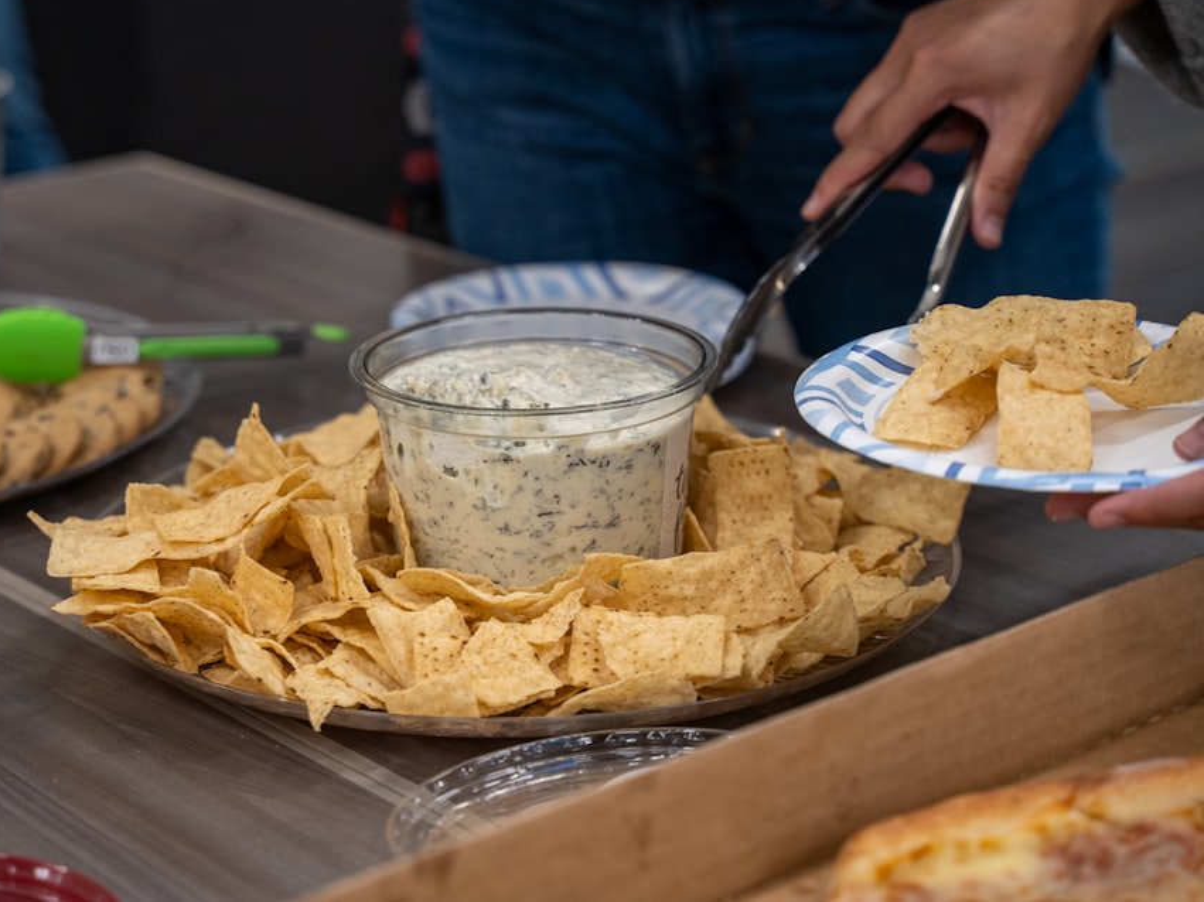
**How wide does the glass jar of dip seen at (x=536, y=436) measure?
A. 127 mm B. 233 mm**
A.

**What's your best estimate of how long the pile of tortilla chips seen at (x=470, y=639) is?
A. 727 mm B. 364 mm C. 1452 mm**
B.

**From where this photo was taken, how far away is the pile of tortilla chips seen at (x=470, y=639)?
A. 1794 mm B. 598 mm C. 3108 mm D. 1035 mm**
D.

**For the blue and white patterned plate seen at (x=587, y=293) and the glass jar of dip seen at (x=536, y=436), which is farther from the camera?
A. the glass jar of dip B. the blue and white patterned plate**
B.

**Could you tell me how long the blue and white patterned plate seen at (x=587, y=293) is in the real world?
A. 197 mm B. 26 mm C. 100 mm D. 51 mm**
A.

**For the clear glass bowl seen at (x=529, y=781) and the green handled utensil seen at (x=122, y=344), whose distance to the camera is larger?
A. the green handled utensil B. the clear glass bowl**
A.

